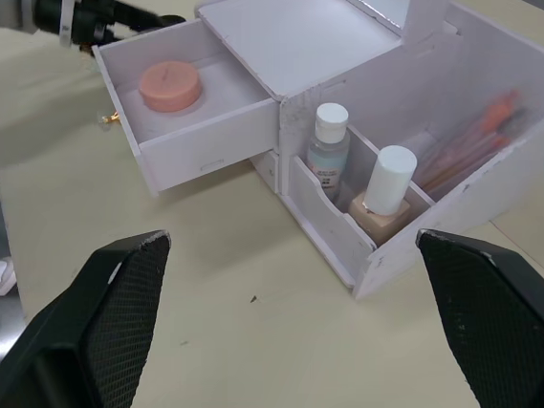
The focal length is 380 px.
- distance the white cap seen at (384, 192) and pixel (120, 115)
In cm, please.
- approx. 19.0 cm
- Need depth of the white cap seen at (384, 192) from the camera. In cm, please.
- approx. 24.2 cm
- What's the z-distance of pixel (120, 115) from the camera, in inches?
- approx. 10.5 in
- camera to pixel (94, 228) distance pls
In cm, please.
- approx. 33.9 cm
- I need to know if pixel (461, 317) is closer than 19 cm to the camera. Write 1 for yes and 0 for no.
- 1
